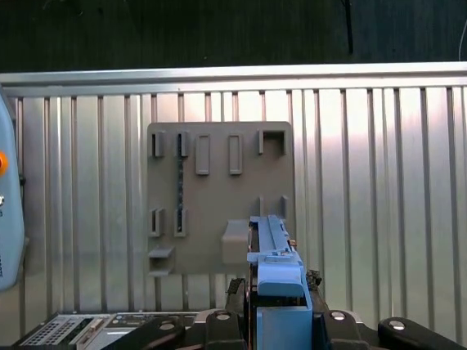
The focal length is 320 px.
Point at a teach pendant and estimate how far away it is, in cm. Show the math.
Pixel: (4, 204)
Opposite edges: (8, 102), (8, 288)
Size in the image = 288 − 102 = 186 px
Physical size ≈ 25.3 cm
Distance from the camera = focal length × physical size ÷ size in the image = 320 × 25.3 ÷ 186 = 43.5 cm
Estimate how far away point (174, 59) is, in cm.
129.5
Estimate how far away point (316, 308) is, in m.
0.121
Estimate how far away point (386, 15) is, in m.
1.314
